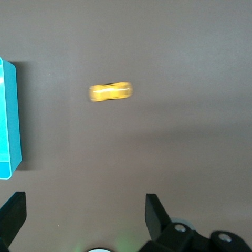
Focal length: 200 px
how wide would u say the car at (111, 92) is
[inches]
around 1.7 in
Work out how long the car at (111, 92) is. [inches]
around 5.0 in
